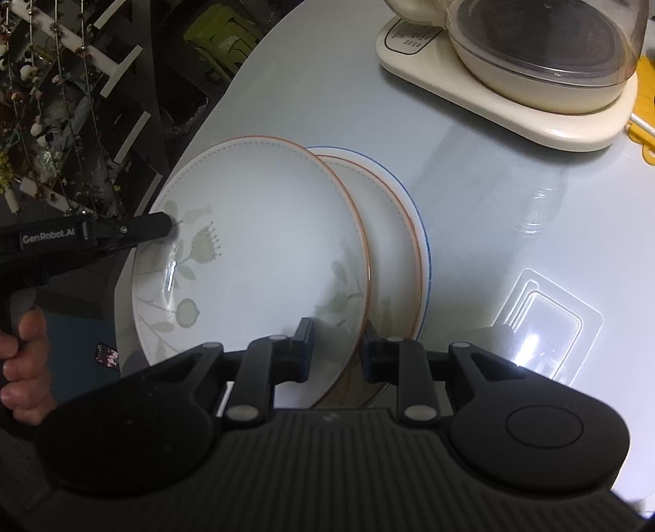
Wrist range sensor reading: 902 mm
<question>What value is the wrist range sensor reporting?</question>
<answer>902 mm</answer>
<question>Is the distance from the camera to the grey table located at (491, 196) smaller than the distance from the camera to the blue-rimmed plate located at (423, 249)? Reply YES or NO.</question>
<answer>NO</answer>
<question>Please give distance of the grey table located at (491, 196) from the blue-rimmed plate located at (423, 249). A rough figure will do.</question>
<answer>0.08 m</answer>
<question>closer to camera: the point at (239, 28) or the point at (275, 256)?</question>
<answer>The point at (275, 256)</answer>
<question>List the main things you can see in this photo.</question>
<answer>plates, table, cream appliance, clear plastic item, gripper, hand</answer>
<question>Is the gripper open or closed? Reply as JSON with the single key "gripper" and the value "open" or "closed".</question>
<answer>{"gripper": "open"}</answer>
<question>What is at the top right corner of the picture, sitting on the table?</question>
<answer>a cream appliance with a clear cover</answer>
